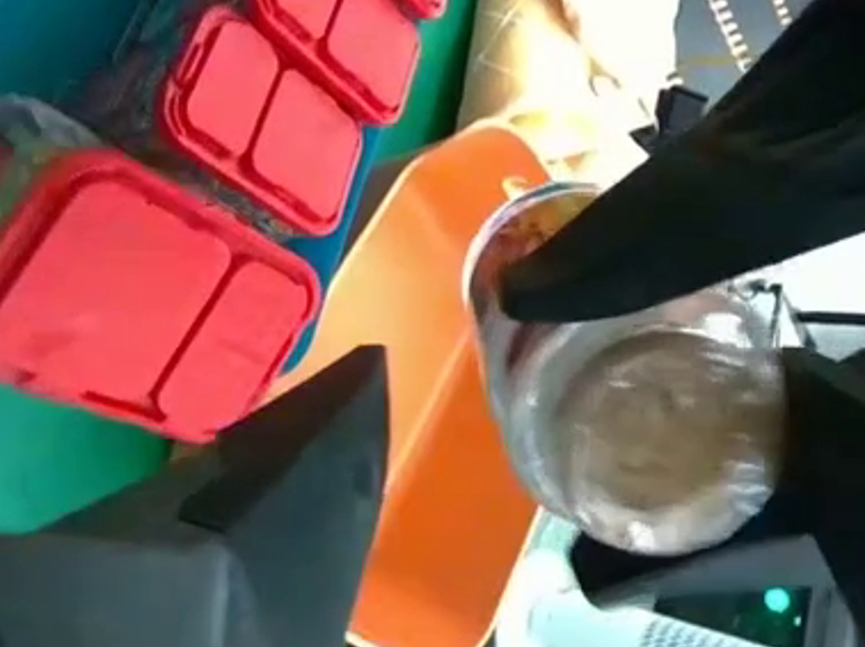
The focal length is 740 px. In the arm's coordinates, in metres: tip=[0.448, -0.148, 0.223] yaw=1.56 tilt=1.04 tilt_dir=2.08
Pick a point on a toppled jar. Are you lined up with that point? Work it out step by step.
Toppled jar: pixel (632, 396)
Where the gripper would land if it went straight down: (590, 376)
Gap right in the picture ≈ -0.009 m (measured parallel to the ground, though from here the point appears right of the landing spot)
Gap up in the picture ≈ -0.001 m
Picture right, in the arm's axes = (cos(yaw), sin(yaw)) = (cos(1.56), sin(1.56)) = (0.011, 1.000)
Picture up, in the arm's axes = (-sin(yaw), cos(yaw)) = (-1.000, 0.011)
Move = gap right × picture right + gap up × picture up = -0.009 × (0.011, 1.000) + (-0.001) × (-1.000, 0.011) = (0.001, -0.009) m
Goal = tip + move = (0.448, -0.148) + (0.001, -0.009) = (0.449, -0.157) m
Length of the move = √(0.001² + (-0.009)²) = 0.009 m
Lined up (within 0.02 m)? 0.009 < 0.02, so yes
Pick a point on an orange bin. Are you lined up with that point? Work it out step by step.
Orange bin: pixel (458, 506)
Where the gripper would land if it went straight down: (590, 376)
Gap right in the picture ≈ 0.190 m (measured parallel to the ground, though from here the point appears left of the landing spot)
Gap up in the picture ≈ -0.084 m
Picture right, in the arm's axes = (cos(yaw), sin(yaw)) = (cos(1.56), sin(1.56)) = (0.011, 1.000)
Picture up, in the arm's axes = (-sin(yaw), cos(yaw)) = (-1.000, 0.011)
Move = gap right × picture right + gap up × picture up = 0.190 × (0.011, 1.000) + (-0.084) × (-1.000, 0.011) = (0.086, 0.189) m
Goal = tip + move = (0.448, -0.148) + (0.086, 0.189) = (0.534, 0.041) m
Length of the move = √(0.086² + 0.189²) = 0.208 m
Lined up (within 0.02 m)? 0.208 ≥ 0.02, so no
